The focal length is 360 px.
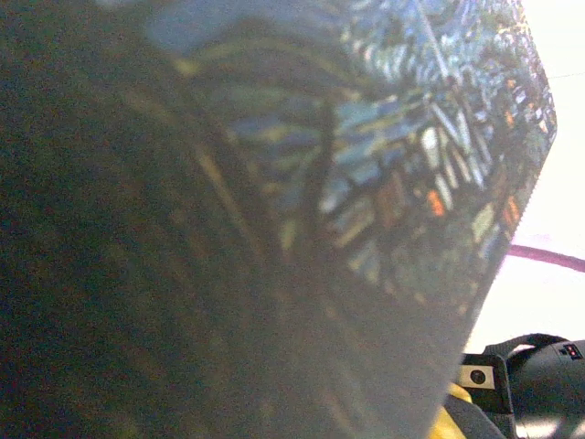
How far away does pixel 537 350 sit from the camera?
0.674 feet

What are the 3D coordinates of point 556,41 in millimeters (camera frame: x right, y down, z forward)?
(444, -296, 587)

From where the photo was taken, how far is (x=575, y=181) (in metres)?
0.64

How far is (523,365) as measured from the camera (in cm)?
20.1

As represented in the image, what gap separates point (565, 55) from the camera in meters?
0.62

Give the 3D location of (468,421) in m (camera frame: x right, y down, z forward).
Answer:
(0.073, 0.080, 0.142)

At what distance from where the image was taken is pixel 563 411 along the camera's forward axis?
183 millimetres

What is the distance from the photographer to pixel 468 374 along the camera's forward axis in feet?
0.53

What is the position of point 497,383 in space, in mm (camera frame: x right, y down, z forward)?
(91, 71, 154)

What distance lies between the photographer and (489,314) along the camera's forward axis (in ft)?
2.16

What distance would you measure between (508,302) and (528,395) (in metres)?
0.54

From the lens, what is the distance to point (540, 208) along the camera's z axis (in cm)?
65.6

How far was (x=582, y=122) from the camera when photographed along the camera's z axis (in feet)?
2.15

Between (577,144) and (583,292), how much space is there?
268 millimetres
